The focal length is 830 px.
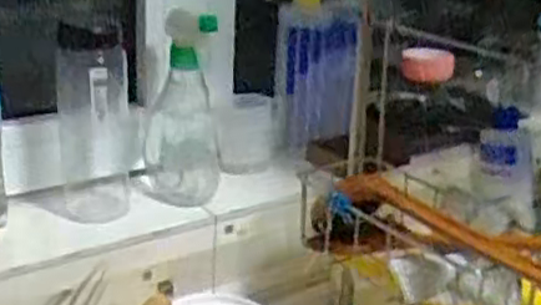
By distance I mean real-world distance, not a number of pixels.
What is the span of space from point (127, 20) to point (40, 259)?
24.4 cm

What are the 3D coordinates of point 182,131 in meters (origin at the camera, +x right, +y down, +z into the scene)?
(-0.094, -0.023, 0.890)

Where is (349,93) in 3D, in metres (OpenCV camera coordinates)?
(0.095, -0.070, 0.992)

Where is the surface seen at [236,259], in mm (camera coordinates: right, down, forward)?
(-36, 112, 876)

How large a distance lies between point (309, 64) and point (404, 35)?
0.112 meters

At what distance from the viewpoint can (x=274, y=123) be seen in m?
0.936

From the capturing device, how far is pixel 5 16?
78.9cm

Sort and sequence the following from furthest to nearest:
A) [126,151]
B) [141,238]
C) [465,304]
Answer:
[126,151] > [141,238] > [465,304]

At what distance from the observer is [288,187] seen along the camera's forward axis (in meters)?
0.902

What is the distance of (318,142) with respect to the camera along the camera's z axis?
986 mm

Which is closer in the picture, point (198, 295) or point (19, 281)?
point (19, 281)

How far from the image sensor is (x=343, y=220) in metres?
0.743

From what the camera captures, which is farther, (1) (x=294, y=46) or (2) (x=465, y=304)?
(1) (x=294, y=46)

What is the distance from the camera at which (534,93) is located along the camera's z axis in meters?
1.208

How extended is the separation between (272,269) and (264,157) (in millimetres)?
125

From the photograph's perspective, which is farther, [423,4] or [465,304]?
[423,4]

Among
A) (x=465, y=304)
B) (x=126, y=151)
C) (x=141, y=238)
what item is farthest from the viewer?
(x=126, y=151)

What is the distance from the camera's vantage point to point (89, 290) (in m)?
0.775

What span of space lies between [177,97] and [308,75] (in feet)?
0.579

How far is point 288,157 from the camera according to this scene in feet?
3.130

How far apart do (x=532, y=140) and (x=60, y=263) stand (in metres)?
0.608

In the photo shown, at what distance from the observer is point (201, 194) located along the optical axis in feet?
2.911

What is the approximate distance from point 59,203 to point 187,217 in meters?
0.131
